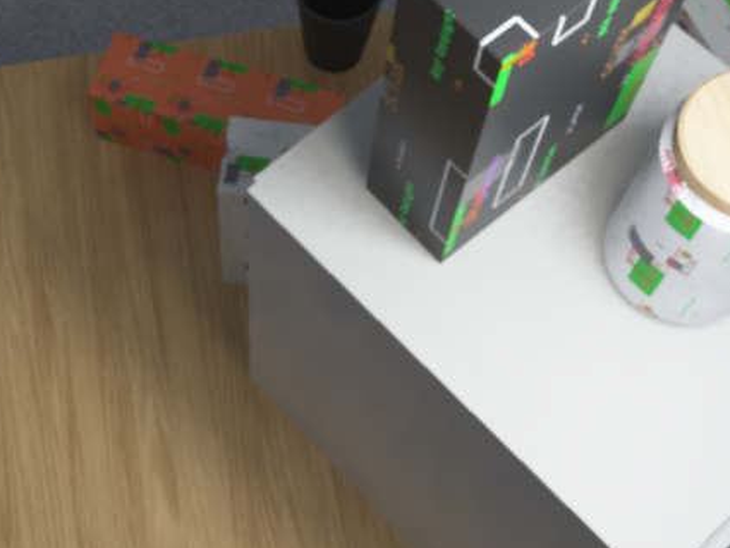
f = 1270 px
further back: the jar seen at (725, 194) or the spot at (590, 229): The spot at (590, 229).
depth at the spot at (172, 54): 109cm.
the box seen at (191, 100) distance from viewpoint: 107cm.
